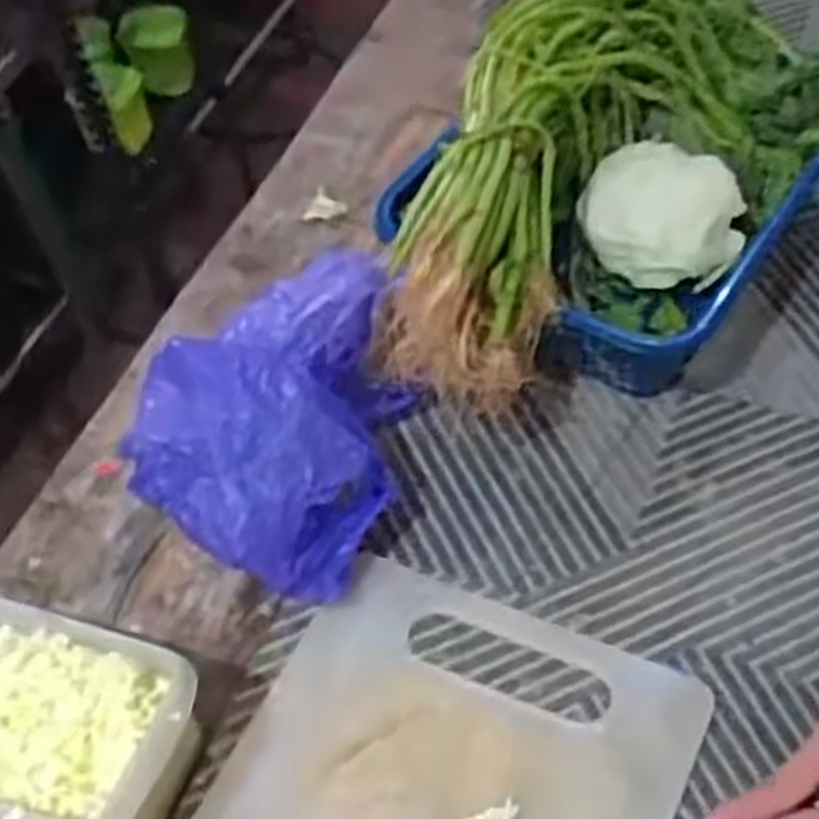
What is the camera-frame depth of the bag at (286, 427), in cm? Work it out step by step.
Edges: (319, 257), (319, 603)
True size across the line of sight ≈ 22.0 cm
Apparent size = 603 - 257 = 346 px
Focal length ≈ 1090 px
Distance from the camera = focal length * true size / apparent size = 1090 * 22.0 / 346 = 69.3 cm
